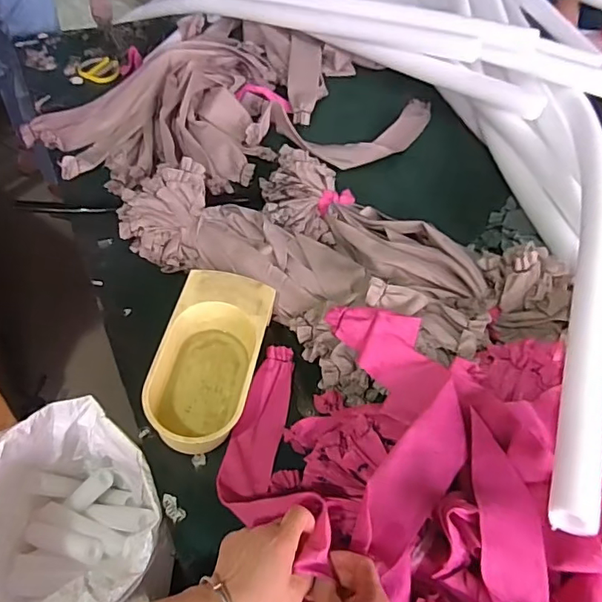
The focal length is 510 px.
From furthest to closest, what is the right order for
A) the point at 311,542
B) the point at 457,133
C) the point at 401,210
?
the point at 457,133
the point at 401,210
the point at 311,542

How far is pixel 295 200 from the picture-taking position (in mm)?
953

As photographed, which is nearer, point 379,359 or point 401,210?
point 379,359

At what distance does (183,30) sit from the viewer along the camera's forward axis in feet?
4.173

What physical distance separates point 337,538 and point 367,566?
10.4cm

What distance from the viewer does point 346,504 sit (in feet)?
1.961

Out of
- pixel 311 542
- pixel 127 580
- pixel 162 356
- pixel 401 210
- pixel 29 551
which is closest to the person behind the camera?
pixel 311 542

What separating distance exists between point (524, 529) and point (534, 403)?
182 mm

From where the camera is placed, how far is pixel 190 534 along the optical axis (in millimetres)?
652

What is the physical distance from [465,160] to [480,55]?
197 mm

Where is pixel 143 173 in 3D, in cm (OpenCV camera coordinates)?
(-30.0, -23.9, 96.3)

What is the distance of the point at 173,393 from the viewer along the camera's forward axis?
759 millimetres

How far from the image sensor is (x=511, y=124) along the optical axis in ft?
3.641

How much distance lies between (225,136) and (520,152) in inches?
22.43

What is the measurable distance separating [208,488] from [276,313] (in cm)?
30.1

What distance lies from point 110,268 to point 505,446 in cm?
66.1

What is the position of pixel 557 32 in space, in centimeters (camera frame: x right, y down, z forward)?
(63.6, -67.1, 147.5)

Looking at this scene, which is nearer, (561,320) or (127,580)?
(127,580)

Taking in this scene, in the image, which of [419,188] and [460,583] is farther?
[419,188]

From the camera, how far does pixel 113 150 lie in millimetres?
1014

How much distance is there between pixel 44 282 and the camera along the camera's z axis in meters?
1.467

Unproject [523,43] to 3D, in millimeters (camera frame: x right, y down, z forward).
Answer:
(426, -499, 1130)

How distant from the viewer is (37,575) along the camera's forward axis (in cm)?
85.4
